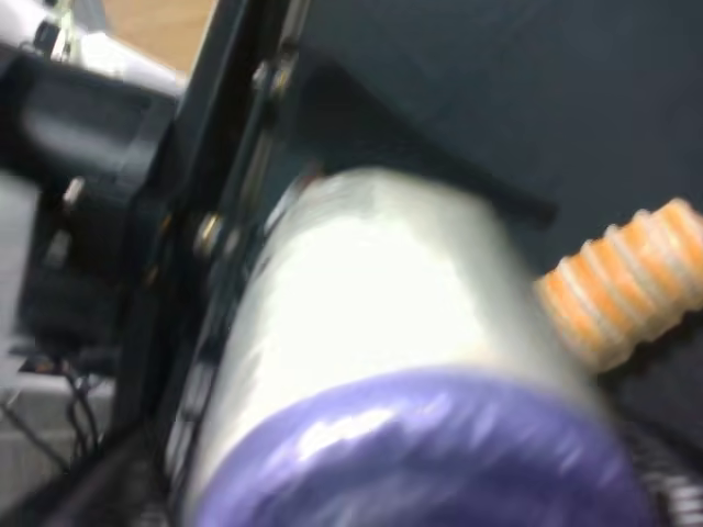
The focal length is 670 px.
The depth of the point at (465, 85) is 0.483 m.
From where the picture was taken, the point at (535, 267) is about 0.419 m away.
distance from the point at (623, 245) to the point at (684, 175) is roughly 0.086 m
From the viewpoint of this photo, the point at (684, 175) is 0.383 m away.
The point at (575, 324) appears at a camera distance of 0.337 m.
Seen from the camera, the point at (636, 389) lies at a depth of 0.371 m.
